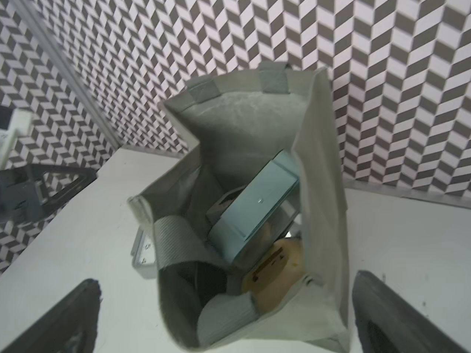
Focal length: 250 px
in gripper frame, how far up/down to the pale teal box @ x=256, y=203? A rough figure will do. Move the gripper 0.09 m down.
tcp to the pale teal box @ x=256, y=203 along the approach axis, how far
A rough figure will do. About 0.17 m.
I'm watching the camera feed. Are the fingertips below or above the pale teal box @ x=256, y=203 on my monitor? The fingertips appear below the pale teal box @ x=256, y=203 in the photo.
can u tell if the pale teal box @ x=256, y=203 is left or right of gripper Right for the pale teal box @ x=256, y=203.
